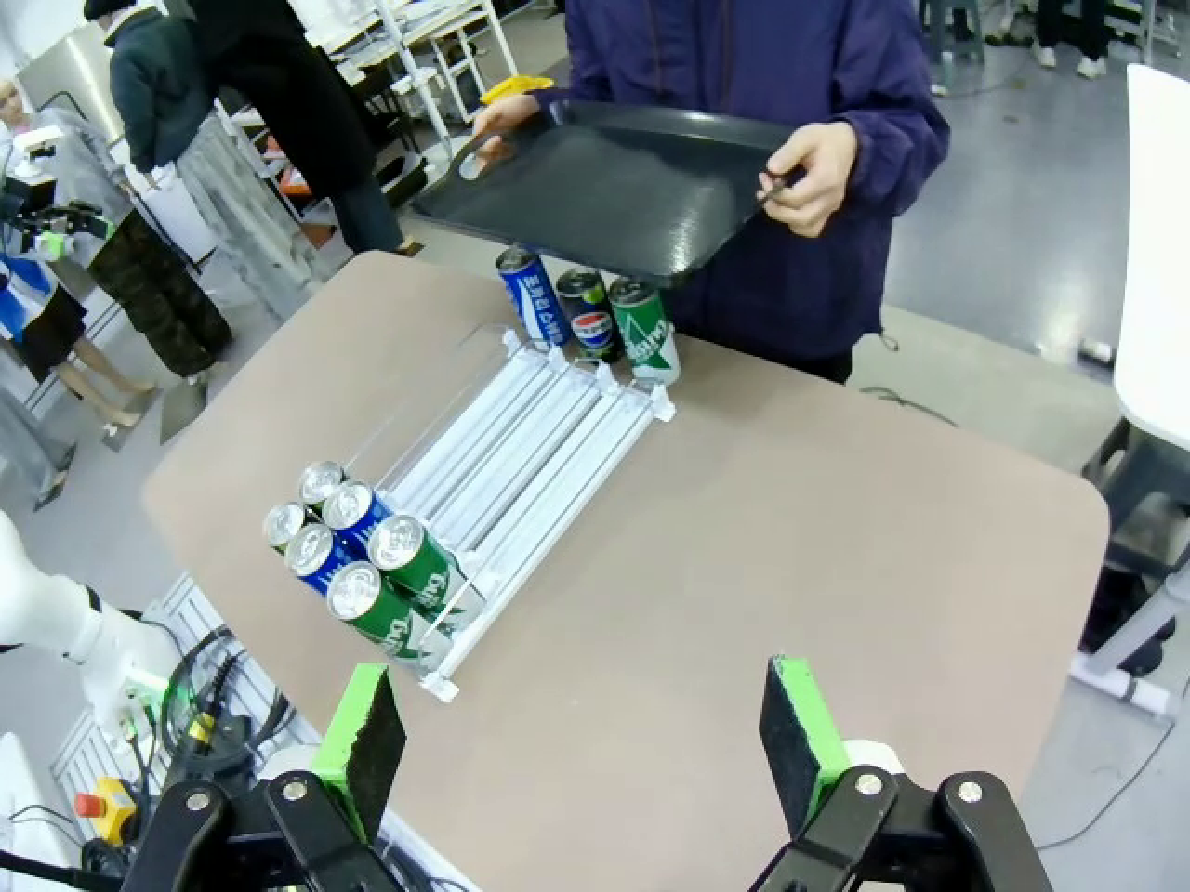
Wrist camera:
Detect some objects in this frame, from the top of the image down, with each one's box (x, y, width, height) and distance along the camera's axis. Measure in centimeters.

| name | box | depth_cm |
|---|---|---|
| blue soda can | [496, 247, 75, 99] | 76.9 |
| green soda can | [610, 277, 71, 108] | 67.5 |
| white can rack | [348, 327, 327, 375] | 75.1 |
| silver can | [299, 461, 47, 50] | 62.7 |
| blue soda can | [322, 481, 70, 78] | 57.2 |
| silver can | [264, 502, 48, 54] | 61.2 |
| green soda can | [368, 515, 115, 115] | 53.2 |
| blue soda can | [284, 524, 71, 73] | 55.3 |
| green soda can | [327, 561, 125, 108] | 51.6 |
| red emergency stop button | [74, 794, 32, 24] | 66.5 |

